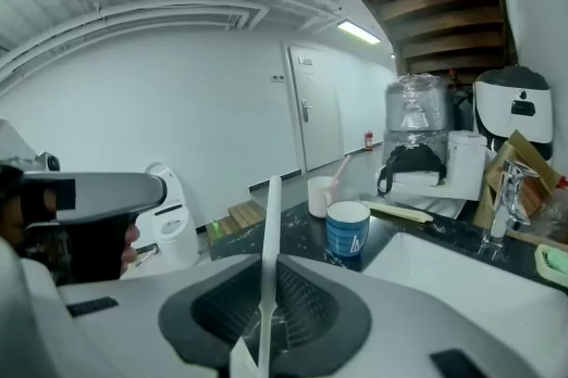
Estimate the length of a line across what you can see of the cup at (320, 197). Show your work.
Actual span ≈ 7.0 cm
Edge pixels: (308, 197), (335, 197)
Apparent span = 335 - 308 = 27 px
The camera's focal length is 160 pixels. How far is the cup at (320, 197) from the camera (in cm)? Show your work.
Depth = focal length × actual span / apparent span = 160 × 7.0 / 27 = 41.5 cm
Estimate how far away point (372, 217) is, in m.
0.38
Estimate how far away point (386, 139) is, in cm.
121.4
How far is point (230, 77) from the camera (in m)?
1.84
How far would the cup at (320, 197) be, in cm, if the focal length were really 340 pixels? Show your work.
Depth = focal length × actual span / apparent span = 340 × 7.0 / 27 = 88.1 cm
